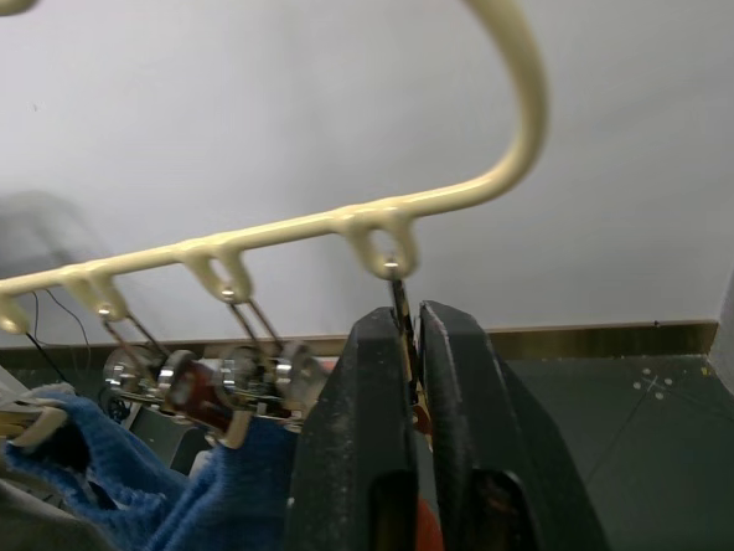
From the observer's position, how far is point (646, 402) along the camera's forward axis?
967 millimetres

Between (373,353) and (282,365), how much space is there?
0.188ft

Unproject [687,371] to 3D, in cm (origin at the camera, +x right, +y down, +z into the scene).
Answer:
(65.8, 19.7, 99.3)

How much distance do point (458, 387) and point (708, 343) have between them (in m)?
1.167

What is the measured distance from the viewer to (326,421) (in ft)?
0.226

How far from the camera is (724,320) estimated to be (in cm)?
93.5

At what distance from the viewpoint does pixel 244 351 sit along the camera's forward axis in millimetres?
134

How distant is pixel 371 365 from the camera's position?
0.076 meters

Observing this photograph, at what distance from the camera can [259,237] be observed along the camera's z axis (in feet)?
0.402

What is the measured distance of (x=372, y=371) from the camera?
0.245 feet

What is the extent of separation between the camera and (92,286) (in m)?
0.128

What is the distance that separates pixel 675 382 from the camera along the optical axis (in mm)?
984

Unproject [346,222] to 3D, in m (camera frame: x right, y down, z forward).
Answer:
(-0.004, -0.011, 0.104)

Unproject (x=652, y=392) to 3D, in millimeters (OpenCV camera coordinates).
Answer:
(577, 236, 979)

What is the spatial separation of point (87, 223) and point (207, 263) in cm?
102.5
